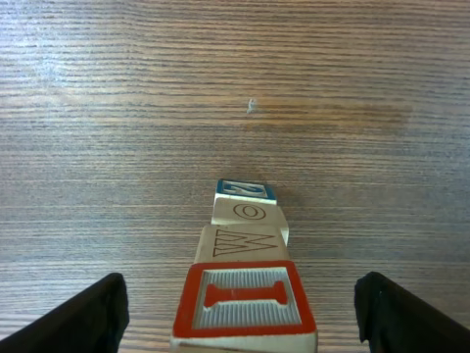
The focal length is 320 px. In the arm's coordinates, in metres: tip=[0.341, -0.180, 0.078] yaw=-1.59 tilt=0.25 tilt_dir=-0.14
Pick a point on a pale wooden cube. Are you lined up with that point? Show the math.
Pale wooden cube: pixel (234, 211)
Where the gripper would land: (240, 204)
Offset right in the picture ~ -0.003 m
Offset up in the picture ~ 0.011 m (as if seen from straight overhead; perspective puts the point's pixel below the landing spot)
Picture right, in the arm's axes = (cos(yaw), sin(yaw)) = (cos(-1.59), sin(-1.59)) = (-0.019, -1.000)
Picture up, in the arm's axes = (-sin(yaw), cos(yaw)) = (1.000, -0.019)
Move = offset right * picture right + offset up * picture up = -0.003 * (-0.019, -1.000) + 0.011 * (1.000, -0.019) = (0.011, 0.003) m
Target = tip + move = (0.341, -0.180) + (0.011, 0.003) = (0.352, -0.177) m
Distance to move = sqrt(0.011**2 + 0.003**2) = 0.011 m
Lined up (within 0.02 m)? 0.011 < 0.02, so yes
